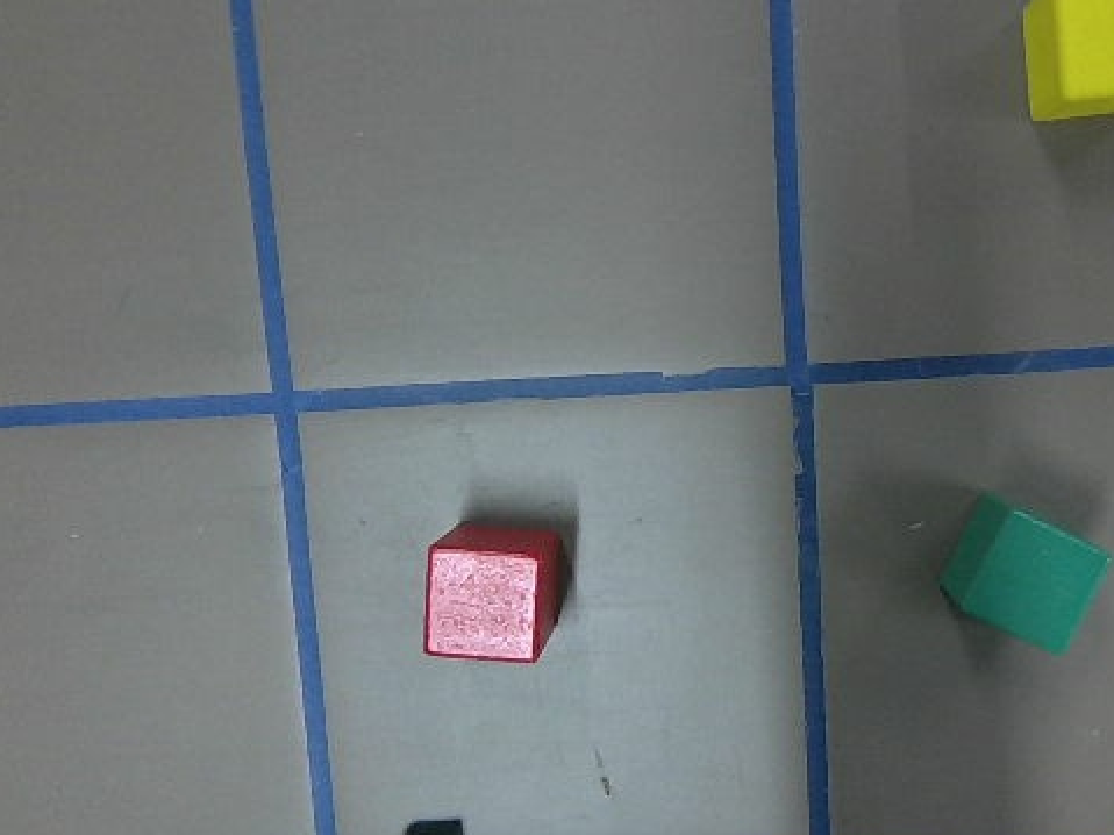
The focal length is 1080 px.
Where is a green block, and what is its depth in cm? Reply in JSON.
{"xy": [1019, 575], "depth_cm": 46.4}
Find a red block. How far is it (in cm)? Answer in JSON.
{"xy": [494, 598], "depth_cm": 46.7}
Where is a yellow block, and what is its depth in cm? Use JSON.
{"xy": [1103, 29], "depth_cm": 43.6}
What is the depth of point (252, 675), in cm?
52.6
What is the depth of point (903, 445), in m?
0.51
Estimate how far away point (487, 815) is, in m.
0.53
